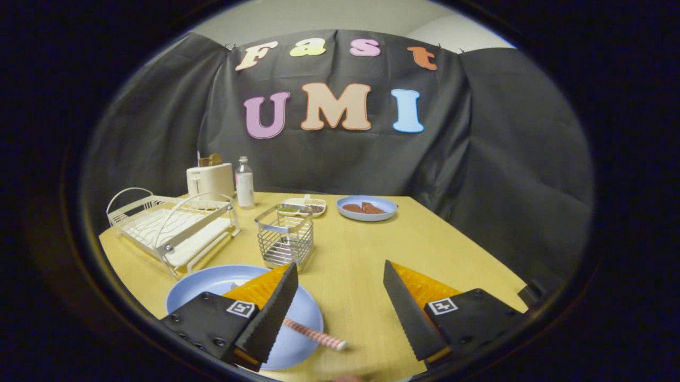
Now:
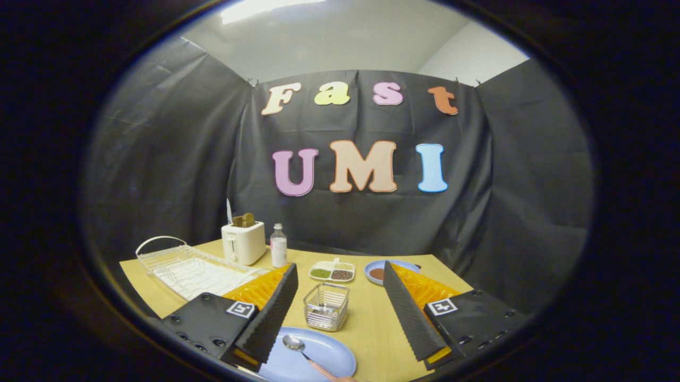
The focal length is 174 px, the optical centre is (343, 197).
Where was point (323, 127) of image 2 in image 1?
[296, 74]
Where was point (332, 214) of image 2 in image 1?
[303, 155]
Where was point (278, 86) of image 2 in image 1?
[254, 46]
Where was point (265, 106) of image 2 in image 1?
[239, 63]
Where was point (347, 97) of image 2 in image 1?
[323, 49]
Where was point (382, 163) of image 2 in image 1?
[356, 103]
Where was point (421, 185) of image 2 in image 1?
[395, 125]
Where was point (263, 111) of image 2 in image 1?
[237, 67]
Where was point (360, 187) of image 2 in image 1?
[332, 124]
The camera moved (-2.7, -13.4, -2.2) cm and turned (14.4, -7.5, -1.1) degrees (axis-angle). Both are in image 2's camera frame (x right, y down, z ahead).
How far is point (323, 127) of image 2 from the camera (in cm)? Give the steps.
Match in image 1: (296, 74)
Lens distortion: too large to triangulate
Depth by eye: about 93.6 cm
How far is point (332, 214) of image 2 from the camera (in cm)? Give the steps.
Match in image 1: (303, 155)
Lens distortion: too large to triangulate
Depth by eye: about 92.1 cm
